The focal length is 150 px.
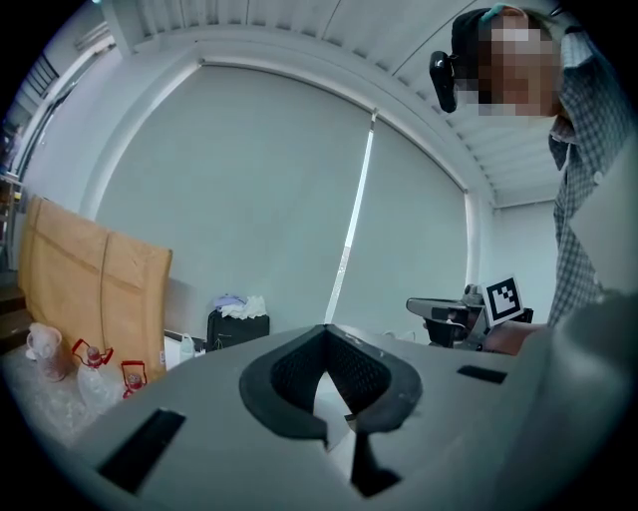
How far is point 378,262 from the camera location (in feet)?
3.538

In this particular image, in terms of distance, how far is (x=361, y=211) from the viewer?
3.387ft

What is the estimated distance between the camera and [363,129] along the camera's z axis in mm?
1072

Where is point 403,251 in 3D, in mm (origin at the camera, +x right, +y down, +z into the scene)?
(683, -20, 1156)

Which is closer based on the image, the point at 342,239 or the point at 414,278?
the point at 342,239

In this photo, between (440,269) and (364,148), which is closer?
(364,148)

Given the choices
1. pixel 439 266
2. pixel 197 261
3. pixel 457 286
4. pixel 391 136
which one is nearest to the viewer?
pixel 197 261

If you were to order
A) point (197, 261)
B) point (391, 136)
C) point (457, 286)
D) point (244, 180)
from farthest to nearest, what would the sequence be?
point (457, 286), point (391, 136), point (244, 180), point (197, 261)

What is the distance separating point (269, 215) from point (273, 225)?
0.063m

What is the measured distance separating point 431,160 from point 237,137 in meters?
1.929

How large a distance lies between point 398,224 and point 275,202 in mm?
948

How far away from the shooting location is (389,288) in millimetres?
1113

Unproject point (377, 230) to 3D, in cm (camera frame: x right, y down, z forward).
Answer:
(42.2, -17.5, 107.5)

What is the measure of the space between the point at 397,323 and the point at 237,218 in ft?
4.682

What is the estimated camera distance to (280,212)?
0.854m

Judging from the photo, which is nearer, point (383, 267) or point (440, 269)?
point (383, 267)

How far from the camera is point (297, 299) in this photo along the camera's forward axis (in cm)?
90.4

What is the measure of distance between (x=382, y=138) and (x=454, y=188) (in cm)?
126.0

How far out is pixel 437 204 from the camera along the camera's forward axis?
1336 mm

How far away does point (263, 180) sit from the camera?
81.1cm

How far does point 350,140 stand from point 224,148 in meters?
0.913

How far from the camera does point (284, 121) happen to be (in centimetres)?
83.7

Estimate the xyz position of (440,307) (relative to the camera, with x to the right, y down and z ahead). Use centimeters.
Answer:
(19.3, 8.8, 19.8)
